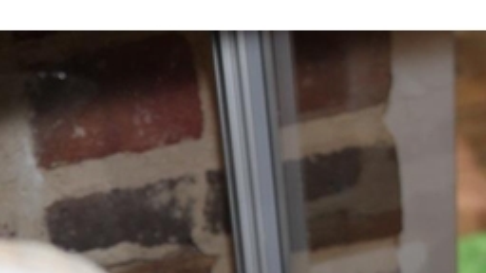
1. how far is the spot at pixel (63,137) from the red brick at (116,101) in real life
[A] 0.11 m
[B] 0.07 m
[B] 0.07 m
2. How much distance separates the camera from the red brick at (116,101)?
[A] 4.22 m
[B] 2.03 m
[B] 2.03 m
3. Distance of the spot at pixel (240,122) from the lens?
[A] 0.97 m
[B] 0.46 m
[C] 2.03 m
[C] 2.03 m
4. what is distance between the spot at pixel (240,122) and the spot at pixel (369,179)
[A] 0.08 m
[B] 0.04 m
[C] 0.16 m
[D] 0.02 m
[C] 0.16 m
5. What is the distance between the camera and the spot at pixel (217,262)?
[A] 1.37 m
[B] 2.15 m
[B] 2.15 m
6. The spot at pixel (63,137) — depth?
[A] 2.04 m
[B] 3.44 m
[A] 2.04 m
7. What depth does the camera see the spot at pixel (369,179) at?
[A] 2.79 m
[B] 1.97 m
[B] 1.97 m
